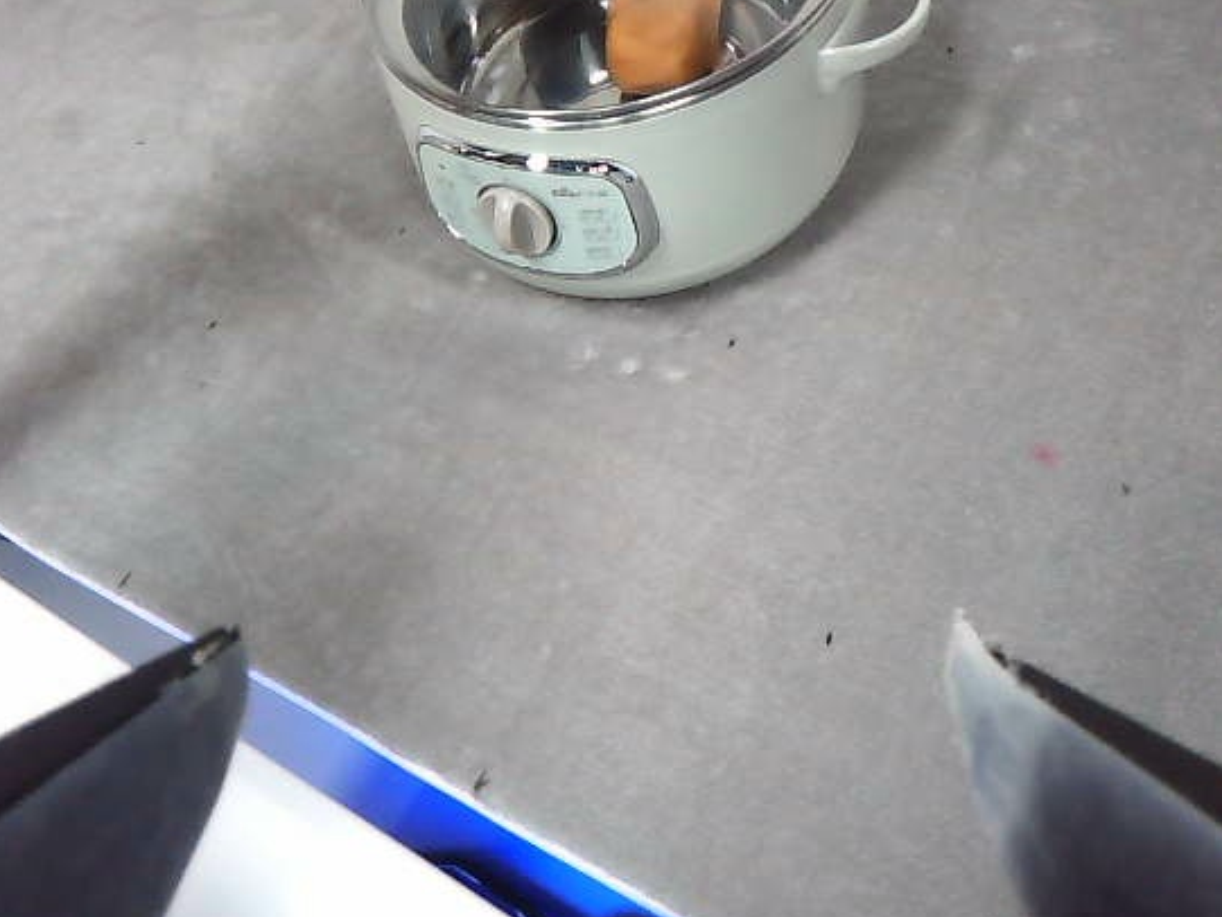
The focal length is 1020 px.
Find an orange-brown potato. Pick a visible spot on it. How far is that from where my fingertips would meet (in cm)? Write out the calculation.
Where the fingertips would meet: pixel (618, 653), depth ≈ 13.4 cm
Orange-brown potato: pixel (667, 21), depth ≈ 50.8 cm
Forward = object depth − fingertip depth = 50.8 − 13.4 = 37.4 cm
Right of the fingertips ≈ 2.4 cm
Down from the fingertips ≈ -24.3 cm
Straight-line distance = √(forward² + right² + down²) = √(37.4² + 2.4² + (-24.3)²) = 44.7 cm
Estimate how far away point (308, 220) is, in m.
0.615
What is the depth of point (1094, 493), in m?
0.454
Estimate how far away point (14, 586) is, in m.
0.521
